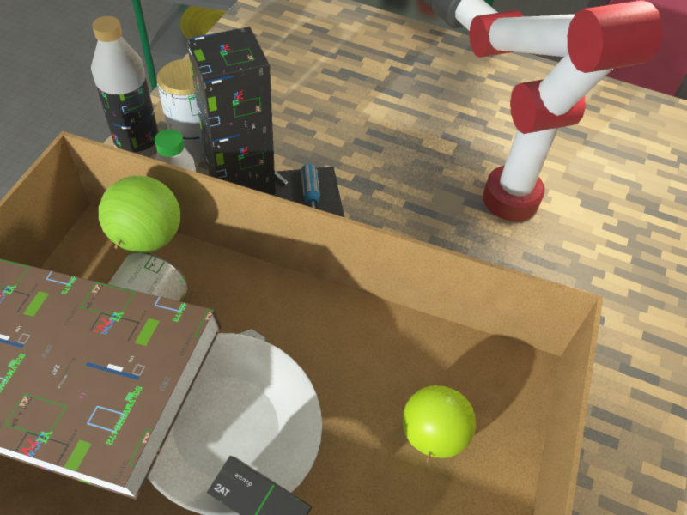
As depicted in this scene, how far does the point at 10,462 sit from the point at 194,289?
0.252 m

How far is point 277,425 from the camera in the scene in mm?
631

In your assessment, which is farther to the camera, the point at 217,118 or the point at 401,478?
the point at 217,118

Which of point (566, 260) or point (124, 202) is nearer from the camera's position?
point (124, 202)

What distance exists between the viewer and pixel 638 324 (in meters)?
0.783

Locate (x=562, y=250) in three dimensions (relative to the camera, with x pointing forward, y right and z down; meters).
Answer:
(0.843, 0.272, -0.009)

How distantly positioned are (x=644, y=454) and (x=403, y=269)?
309mm

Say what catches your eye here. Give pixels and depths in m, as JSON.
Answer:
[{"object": "plate", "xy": [240, 421], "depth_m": 0.624}, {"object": "bottle", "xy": [123, 89], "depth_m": 0.802}, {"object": "box", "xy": [234, 107], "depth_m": 0.735}]

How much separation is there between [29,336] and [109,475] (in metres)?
0.165

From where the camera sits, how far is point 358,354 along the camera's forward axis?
73.8cm

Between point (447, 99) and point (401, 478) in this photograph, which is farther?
point (447, 99)

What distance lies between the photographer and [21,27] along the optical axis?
2013 millimetres

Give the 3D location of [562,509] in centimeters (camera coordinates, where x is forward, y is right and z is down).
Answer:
(54.2, 17.6, 20.2)

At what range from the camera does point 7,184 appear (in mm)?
1651

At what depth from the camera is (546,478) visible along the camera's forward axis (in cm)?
63.1

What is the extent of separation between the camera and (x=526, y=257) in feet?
2.734

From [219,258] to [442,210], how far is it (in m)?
0.290

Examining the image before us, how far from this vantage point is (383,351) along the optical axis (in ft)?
2.432
